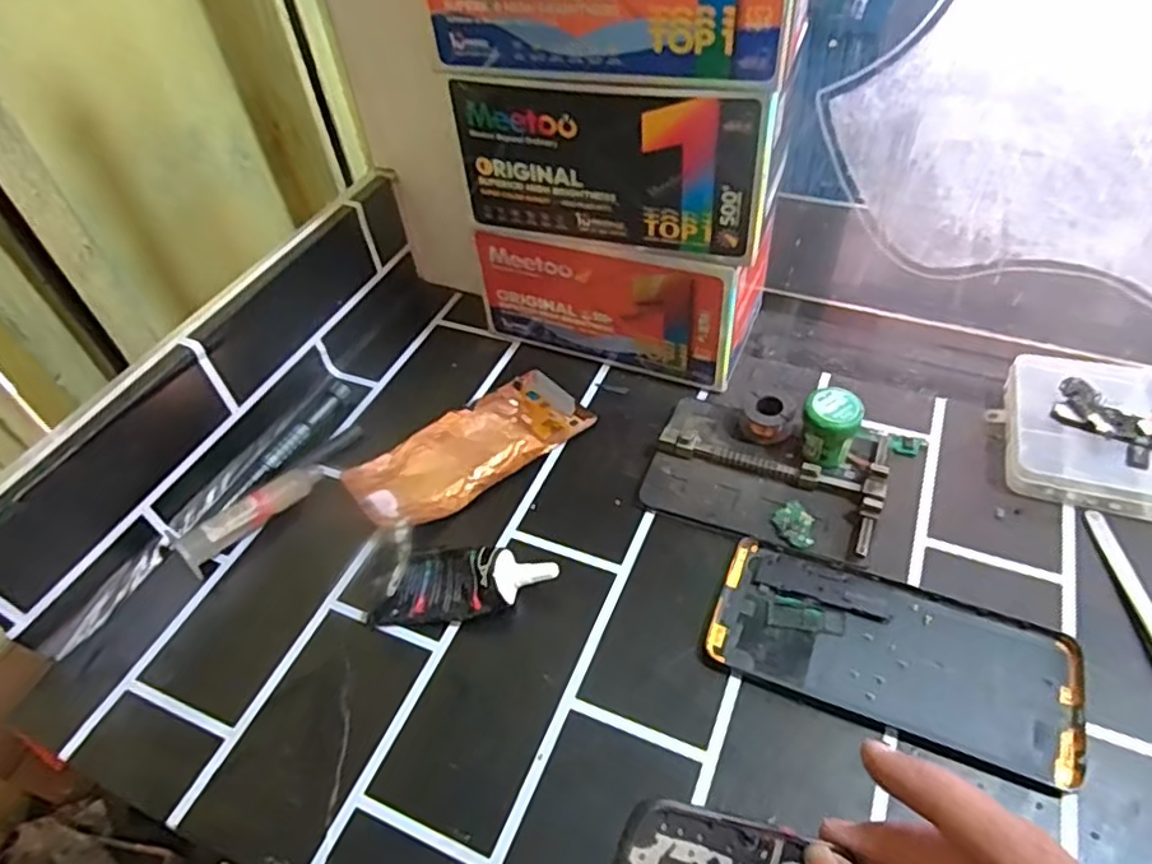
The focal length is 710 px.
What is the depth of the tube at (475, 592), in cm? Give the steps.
Endpoints: (383, 593), (559, 574)
Physical span ≈ 9.3 cm
Apparent span = √((559 − 383)² + (593 − 574)²) = 177 px
Distance from the camera = focal length × physical span ÷ apparent span = 710 × 9.3 ÷ 177 = 37.3 cm
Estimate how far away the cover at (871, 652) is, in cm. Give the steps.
Endpoints: (718, 598), (1085, 725)
Physical span ≈ 18.7 cm
Apparent span = √((1085 − 718)² + (725 − 598)²) = 388 px
Distance from the camera = focal length × physical span ÷ apparent span = 710 × 18.7 ÷ 388 = 34.2 cm
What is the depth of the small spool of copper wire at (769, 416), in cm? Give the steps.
Endpoints: (738, 420), (794, 420)
Physical span ≈ 3.3 cm
Apparent span = 794 − 738 = 56 px
Distance from the camera = focal length × physical span ÷ apparent span = 710 × 3.3 ÷ 56 = 41.8 cm
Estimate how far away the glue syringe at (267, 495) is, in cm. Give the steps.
Endpoints: (185, 562), (361, 427)
Physical span ≈ 13.2 cm
Apparent span = √((361 − 185)² + (562 − 427)²) = 222 px
Distance from the camera = focal length × physical span ÷ apparent span = 710 × 13.2 ÷ 222 = 42.2 cm
